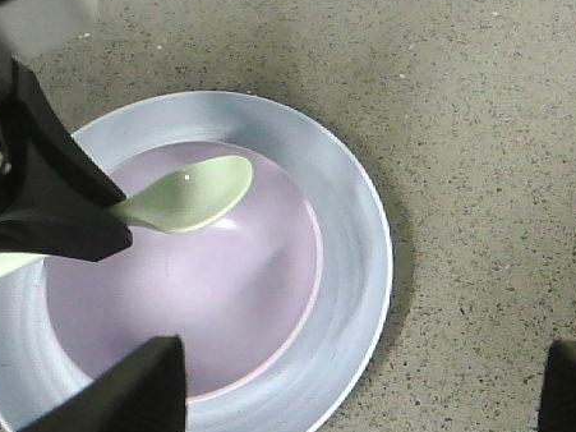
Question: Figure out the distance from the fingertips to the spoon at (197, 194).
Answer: 0.174 meters

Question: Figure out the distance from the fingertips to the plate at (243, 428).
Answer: 0.214 meters

